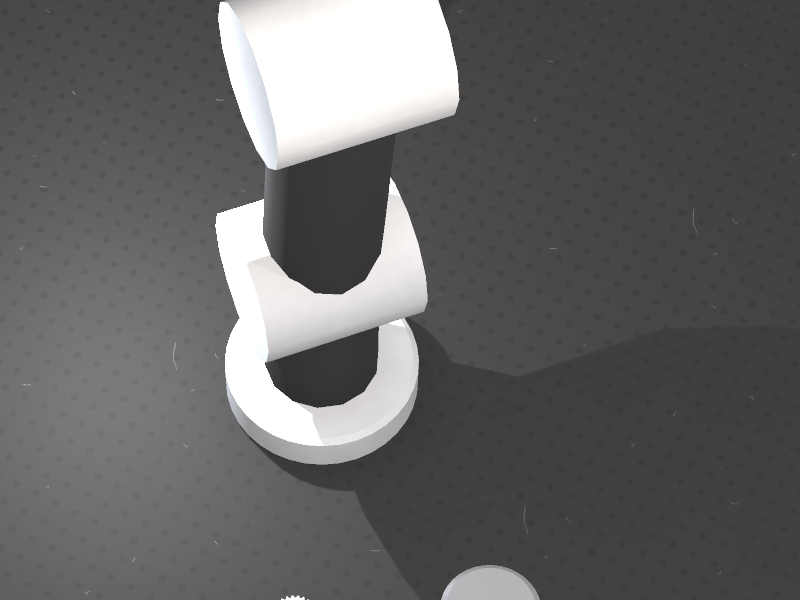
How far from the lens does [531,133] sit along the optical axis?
2375 mm

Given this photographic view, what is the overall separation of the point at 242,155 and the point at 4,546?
1.196 ft

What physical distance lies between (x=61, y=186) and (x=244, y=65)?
524 millimetres

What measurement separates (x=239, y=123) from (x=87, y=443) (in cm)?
29.4

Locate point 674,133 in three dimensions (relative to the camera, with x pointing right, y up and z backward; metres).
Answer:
(0.207, 0.126, -2.378)

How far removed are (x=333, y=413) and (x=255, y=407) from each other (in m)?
0.06

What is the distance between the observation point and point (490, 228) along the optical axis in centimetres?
233.0

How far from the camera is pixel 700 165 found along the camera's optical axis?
7.752ft

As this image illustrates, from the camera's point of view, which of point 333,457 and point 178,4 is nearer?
point 333,457

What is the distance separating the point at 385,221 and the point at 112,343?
28.9 centimetres

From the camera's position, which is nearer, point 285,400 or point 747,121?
point 285,400

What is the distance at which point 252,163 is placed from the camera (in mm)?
2357

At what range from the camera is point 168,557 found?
218.5 cm

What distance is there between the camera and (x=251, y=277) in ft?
6.76

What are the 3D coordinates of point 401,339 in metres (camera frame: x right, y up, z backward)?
(0.001, -0.028, -2.239)

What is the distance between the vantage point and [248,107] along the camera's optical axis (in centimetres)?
187.8

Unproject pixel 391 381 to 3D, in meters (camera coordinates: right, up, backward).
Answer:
(-0.006, -0.057, -2.221)

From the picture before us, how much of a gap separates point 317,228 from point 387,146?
0.293 feet

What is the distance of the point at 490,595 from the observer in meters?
2.04

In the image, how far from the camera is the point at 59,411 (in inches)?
88.33
